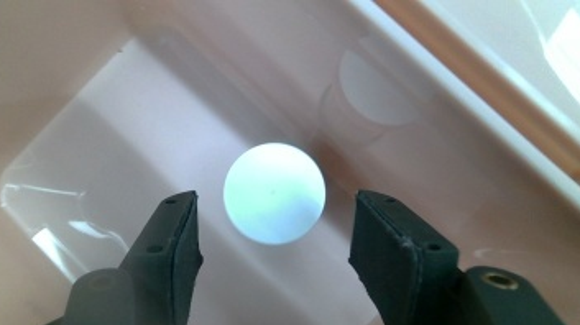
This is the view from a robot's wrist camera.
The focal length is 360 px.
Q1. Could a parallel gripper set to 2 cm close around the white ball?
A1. no

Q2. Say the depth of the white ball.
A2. The white ball sits about 13.9 cm away.

